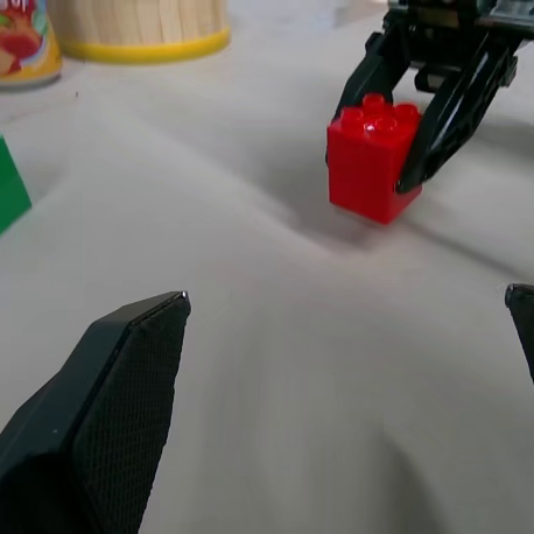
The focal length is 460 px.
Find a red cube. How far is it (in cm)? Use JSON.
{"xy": [370, 140], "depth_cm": 17.4}
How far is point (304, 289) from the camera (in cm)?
18.2
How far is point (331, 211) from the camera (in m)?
0.225
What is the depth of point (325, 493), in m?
0.120
